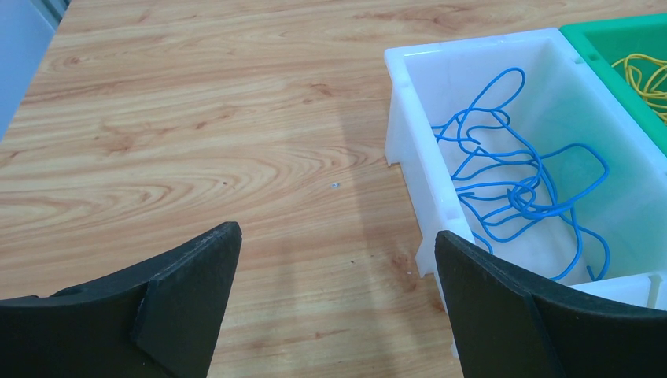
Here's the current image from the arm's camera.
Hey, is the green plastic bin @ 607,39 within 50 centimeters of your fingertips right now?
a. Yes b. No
a
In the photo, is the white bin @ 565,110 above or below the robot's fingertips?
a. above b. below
a
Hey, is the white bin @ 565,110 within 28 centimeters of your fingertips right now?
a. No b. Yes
b
